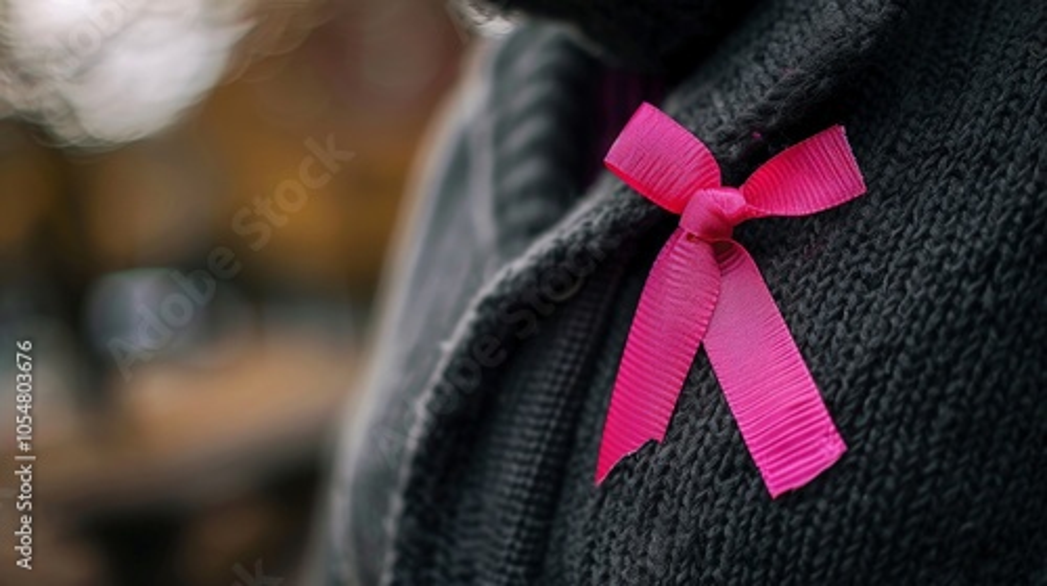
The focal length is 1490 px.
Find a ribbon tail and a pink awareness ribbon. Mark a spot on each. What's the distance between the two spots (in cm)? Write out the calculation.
Ribbon tail: pixel (767, 379), depth ≈ 32.6 cm
Pink awareness ribbon: pixel (723, 298), depth ≈ 33.9 cm
Offset in the image plane ≈ 1.9 cm
Depth offset = 33.9 - 32.6 = 1.3 cm
Straight-line distance = √(offset in the image plane² + depth offset²) = √(1.9² + 1.3²) = 2.3 cm
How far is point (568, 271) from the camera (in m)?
0.36
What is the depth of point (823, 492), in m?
0.32
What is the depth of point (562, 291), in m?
0.37
